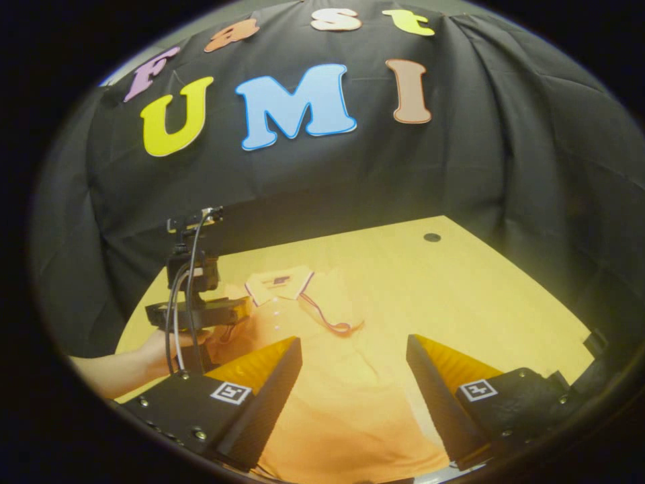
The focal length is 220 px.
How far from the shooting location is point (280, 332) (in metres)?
0.373

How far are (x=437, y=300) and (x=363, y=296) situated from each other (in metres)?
0.156

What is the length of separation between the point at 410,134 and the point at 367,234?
0.403 m

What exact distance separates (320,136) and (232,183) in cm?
31.2

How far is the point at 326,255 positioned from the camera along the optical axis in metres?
0.598

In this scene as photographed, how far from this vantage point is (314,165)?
605 millimetres

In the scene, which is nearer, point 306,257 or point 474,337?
point 474,337

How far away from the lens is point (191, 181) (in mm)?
590

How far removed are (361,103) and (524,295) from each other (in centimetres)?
73.3

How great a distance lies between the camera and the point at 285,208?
65.7 centimetres

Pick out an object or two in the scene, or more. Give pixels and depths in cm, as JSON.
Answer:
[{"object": "table", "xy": [473, 289], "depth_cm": 37.2}, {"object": "shirt", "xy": [345, 410], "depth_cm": 21.8}]

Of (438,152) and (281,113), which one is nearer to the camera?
(281,113)

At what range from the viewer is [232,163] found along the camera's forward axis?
22.91 inches

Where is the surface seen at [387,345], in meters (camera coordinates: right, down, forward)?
(0.105, 0.200, 0.314)

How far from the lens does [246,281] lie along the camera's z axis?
20.64 inches

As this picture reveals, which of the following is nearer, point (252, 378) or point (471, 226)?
point (252, 378)

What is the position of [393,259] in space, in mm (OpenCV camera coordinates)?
(181, 50, 528)

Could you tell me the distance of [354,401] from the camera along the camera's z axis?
230mm
